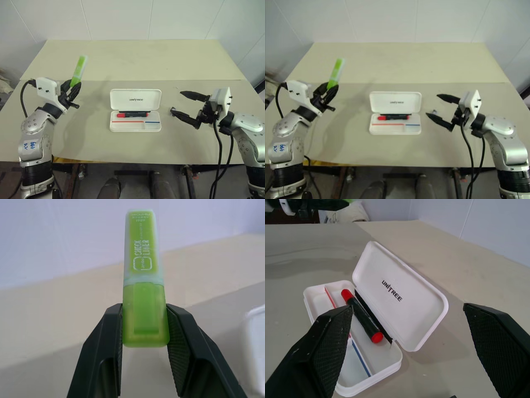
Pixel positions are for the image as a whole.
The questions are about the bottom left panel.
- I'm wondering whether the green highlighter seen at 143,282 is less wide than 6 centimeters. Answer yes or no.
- yes
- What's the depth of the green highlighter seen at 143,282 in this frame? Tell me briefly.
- Approximately 9.7 centimeters.
